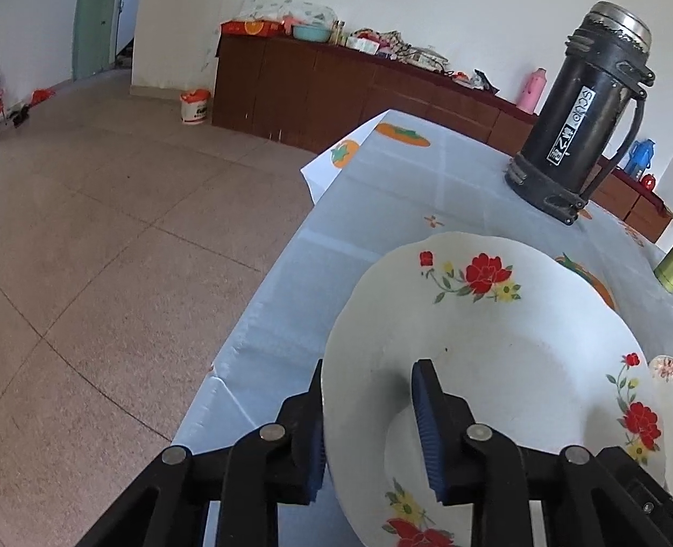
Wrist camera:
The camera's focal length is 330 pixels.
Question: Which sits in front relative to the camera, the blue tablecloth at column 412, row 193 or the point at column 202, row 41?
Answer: blue tablecloth at column 412, row 193

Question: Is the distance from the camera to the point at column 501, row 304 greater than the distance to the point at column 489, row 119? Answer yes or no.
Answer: No

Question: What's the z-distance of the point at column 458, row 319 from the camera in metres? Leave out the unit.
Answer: 0.15

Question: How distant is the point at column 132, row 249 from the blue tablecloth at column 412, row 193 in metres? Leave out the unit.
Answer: 1.41

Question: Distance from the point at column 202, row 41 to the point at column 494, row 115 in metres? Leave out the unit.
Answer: 2.50

